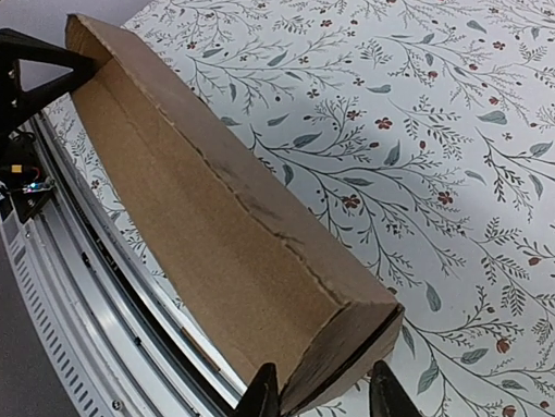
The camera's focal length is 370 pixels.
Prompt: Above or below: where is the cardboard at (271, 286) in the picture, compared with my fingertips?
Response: Above.

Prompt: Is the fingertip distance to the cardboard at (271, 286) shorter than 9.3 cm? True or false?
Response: True.

